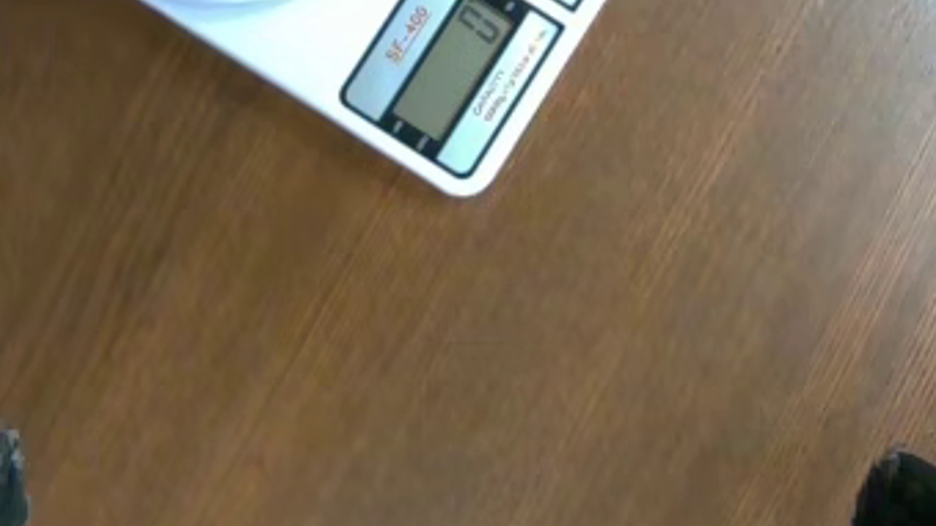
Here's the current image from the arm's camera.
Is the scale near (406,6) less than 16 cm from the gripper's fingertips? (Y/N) N
